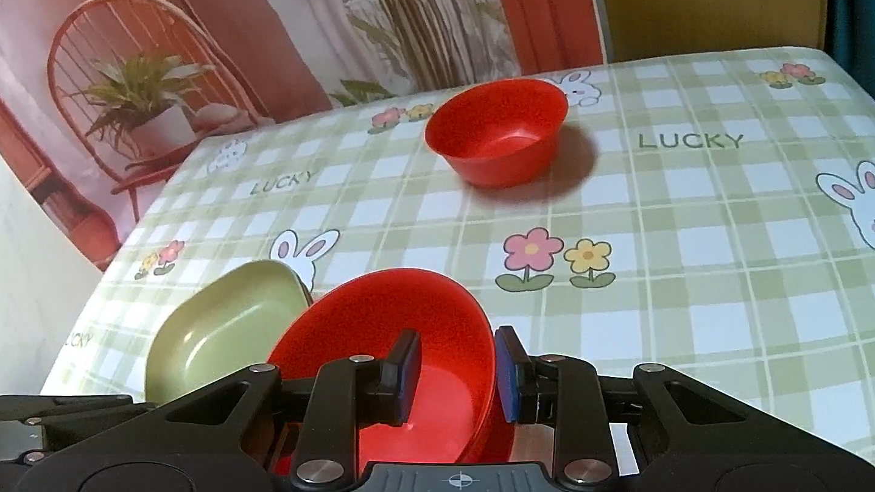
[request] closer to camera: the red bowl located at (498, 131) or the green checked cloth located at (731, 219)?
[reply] That's the green checked cloth.
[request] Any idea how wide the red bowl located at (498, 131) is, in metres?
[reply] About 0.109 metres.
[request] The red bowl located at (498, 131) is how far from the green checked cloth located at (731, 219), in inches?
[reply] Approximately 8.7 inches.
